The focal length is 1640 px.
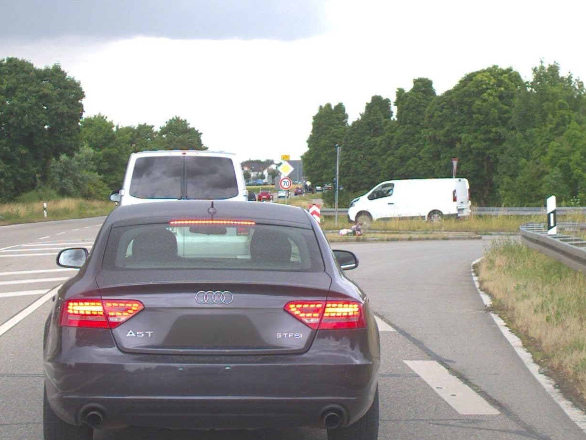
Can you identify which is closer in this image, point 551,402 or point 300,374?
point 300,374

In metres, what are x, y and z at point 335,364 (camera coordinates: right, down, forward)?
(0.21, 0.71, 8.13)

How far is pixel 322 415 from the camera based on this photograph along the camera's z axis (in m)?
8.07

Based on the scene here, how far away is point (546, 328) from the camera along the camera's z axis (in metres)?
16.1

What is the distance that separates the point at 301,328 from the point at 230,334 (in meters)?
0.36

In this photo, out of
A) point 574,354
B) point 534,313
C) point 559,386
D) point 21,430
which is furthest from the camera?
point 534,313

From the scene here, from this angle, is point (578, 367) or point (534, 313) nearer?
point (578, 367)

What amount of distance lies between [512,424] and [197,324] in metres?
3.11

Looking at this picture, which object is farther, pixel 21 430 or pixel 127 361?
pixel 21 430

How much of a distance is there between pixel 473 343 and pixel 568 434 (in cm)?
546

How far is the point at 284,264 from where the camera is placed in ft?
29.1

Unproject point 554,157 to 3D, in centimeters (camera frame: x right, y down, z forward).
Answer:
(1216, -288, 7662)

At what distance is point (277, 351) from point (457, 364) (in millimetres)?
5978

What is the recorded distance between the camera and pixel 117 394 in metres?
8.08

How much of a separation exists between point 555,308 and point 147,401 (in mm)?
10132

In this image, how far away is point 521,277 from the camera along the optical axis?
24326 millimetres

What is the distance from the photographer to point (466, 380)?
12729 mm

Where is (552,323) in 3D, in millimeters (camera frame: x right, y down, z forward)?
(2566, 1015, 16269)

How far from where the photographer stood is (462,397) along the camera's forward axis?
11763mm

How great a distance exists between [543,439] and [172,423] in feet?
8.84

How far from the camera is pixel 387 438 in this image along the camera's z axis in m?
8.66

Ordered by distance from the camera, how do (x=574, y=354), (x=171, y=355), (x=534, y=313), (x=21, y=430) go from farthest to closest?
1. (x=534, y=313)
2. (x=574, y=354)
3. (x=21, y=430)
4. (x=171, y=355)

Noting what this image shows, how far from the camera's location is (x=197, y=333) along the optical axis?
27.0ft
